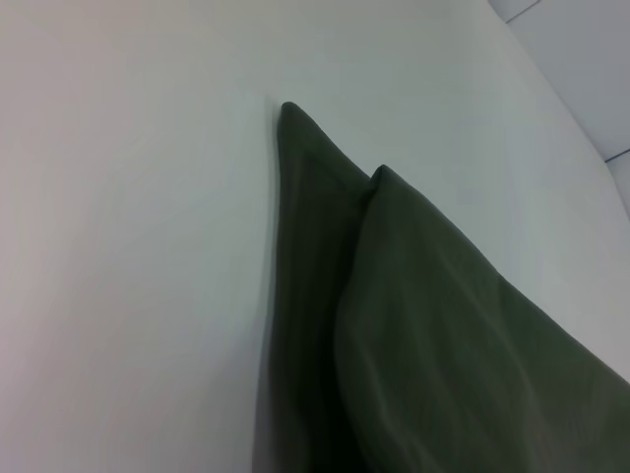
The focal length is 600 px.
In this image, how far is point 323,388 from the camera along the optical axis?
0.766 feet

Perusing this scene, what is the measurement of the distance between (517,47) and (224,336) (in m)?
0.843

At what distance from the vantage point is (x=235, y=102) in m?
0.274

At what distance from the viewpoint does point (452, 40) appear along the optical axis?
63.3 cm

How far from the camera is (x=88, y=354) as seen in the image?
0.165m

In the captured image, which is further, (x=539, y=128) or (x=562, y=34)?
(x=562, y=34)

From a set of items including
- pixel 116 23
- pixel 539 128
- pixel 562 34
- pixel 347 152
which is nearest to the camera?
pixel 116 23

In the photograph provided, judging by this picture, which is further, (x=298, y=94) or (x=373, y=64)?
(x=373, y=64)

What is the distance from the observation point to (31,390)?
0.149 meters

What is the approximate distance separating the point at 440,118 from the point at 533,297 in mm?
162

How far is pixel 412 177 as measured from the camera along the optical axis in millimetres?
398

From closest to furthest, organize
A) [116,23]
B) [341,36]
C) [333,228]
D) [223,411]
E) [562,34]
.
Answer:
[223,411], [116,23], [333,228], [341,36], [562,34]

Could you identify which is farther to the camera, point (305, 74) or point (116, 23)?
point (305, 74)

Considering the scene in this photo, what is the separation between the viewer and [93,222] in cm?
18.5

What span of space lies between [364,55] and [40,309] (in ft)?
1.062

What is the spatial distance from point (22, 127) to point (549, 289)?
46.0cm

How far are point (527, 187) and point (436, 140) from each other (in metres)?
0.192

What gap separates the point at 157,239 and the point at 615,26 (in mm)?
932

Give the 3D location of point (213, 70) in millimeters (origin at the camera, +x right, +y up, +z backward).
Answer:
(-43, 77, -272)

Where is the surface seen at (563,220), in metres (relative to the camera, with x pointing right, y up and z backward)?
(0.284, 0.023, -0.673)

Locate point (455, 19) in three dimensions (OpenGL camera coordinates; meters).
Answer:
(0.166, 0.250, -0.682)

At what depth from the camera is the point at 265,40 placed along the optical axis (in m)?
0.322

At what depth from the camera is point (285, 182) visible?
27.4 cm
